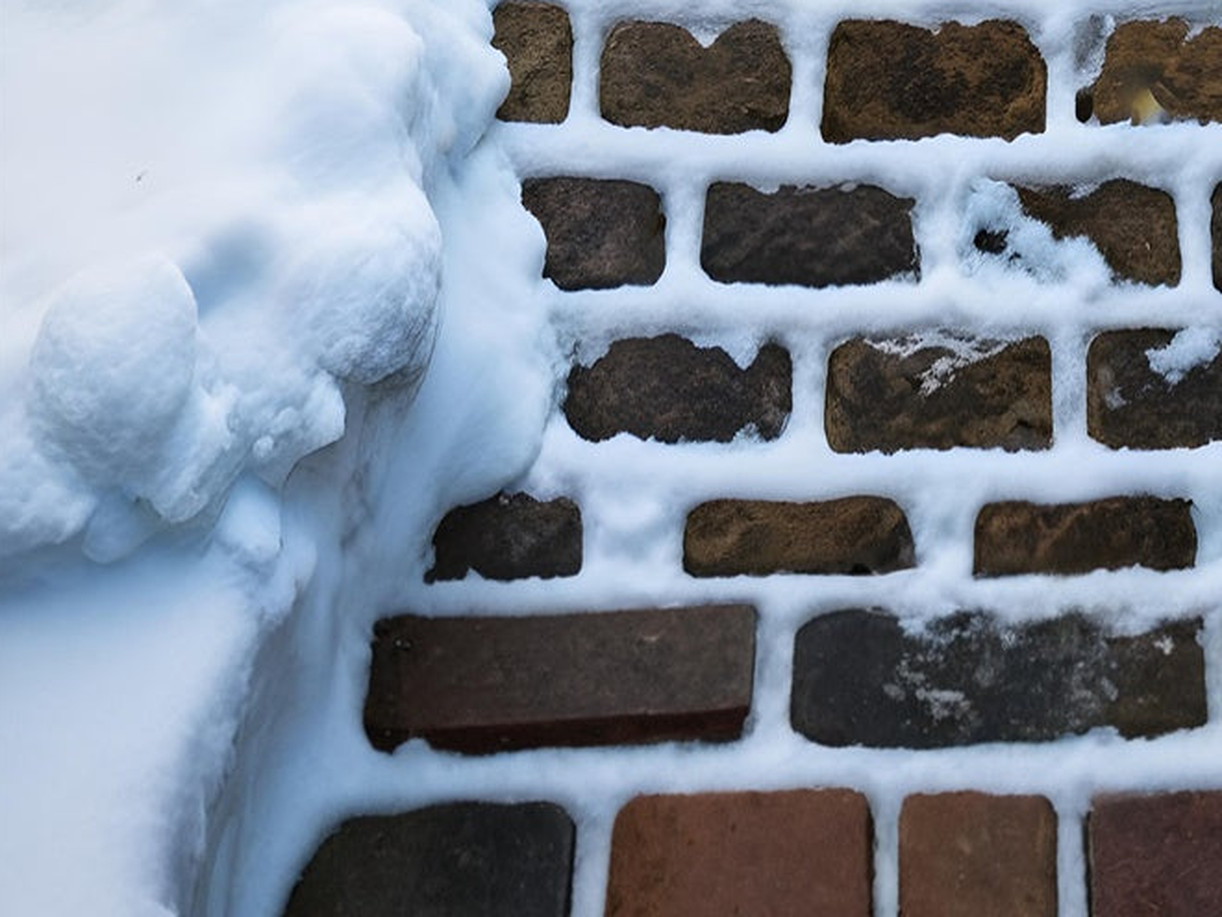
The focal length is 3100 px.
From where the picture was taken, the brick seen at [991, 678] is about 1.56 m away.
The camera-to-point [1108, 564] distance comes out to 1.59 m.
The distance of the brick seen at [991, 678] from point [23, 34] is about 0.60 m.
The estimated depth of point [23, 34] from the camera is 1.60 m.
